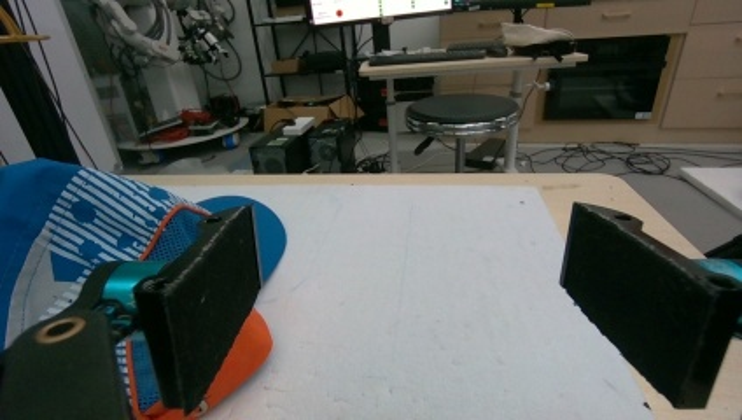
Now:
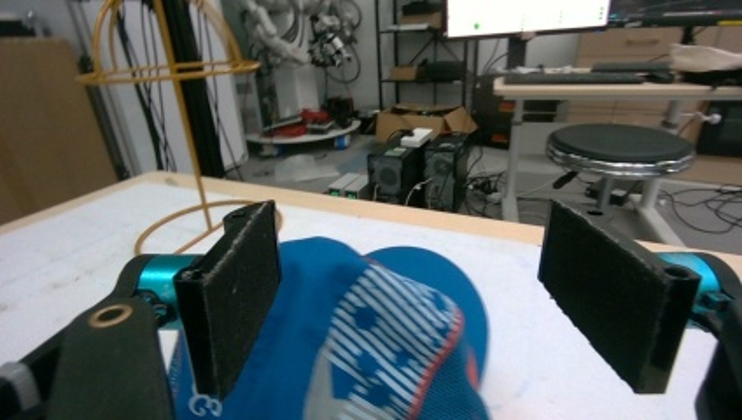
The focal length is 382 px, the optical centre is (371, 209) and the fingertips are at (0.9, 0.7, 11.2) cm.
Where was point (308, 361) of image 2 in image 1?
[21, 248]
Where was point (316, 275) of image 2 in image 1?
[19, 176]
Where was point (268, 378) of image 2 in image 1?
out of view
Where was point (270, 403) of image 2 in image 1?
out of view
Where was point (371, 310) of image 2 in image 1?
[86, 202]
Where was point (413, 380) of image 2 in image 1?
[132, 255]
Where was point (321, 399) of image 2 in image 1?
[39, 282]
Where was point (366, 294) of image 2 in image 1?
[79, 190]
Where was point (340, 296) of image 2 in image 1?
[56, 195]
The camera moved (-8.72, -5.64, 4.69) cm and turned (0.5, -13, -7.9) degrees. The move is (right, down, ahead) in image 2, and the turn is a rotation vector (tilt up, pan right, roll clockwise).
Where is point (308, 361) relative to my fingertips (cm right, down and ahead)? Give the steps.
In image 1: (21, 248)
Lens distortion: small
Corrected for the turn = (21, 248) rotated by (-0.5, 13, 7.9) degrees = (153, 209)
Shift in x = 153 - 308 = -155 px
Pixels from centre = 153 - 371 = -218 px
Depth = (focal length × move right - pixels from centre × move ahead) / shift = (382 × (-8.72) - (-218) × 4.69) / (-155) = (-3331.04 - (-1022.42)) / (-155) = -2308.62 / (-155) = 14.9 cm
Right of the camera = (x - centre x) × depth / focal length = (308 - 371) × 14.9 / 382 = -2.5 cm
Down from the camera = (y - centre y) × depth / focal length = (361 - 209) × 14.9 / 382 = 5.9 cm
From the fingertips = (right, down, depth) - fingertips = (-2.5, 5.9, 14.9) - (0.9, 0.7, 11.2) = (-3.4, 5.2, 3.7) cm
Is that point where the fingertips would close? no
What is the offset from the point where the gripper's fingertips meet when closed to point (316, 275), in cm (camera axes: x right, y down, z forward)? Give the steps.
In image 1: (19, 176)
Lens distortion: small
Corrected for the turn = (19, 176) rotated by (-0.5, 13, 7.9) degrees = (160, 149)
Shift in x = 160 - 316 = -156 px
Pixels from centre = 160 - 371 = -211 px
Depth = (focal length × move right - pixels from centre × move ahead) / shift = (382 × (-8.72) - (-211) × 4.69) / (-156) = (-3331.04 - (-989.59)) / (-156) = -2341.45 / (-156) = 15.0 cm
Right of the camera = (x - centre x) × depth / focal length = (316 - 371) × 15.0 / 382 = -2.2 cm
Down from the camera = (y - centre y) × depth / focal length = (275 - 209) × 15.0 / 382 = 2.6 cm
From the fingertips = (right, down, depth) - fingertips = (-2.2, 2.6, 15.0) - (0.9, 0.7, 11.2) = (-3.1, 1.9, 3.8) cm
Is that point where the fingertips would close? no
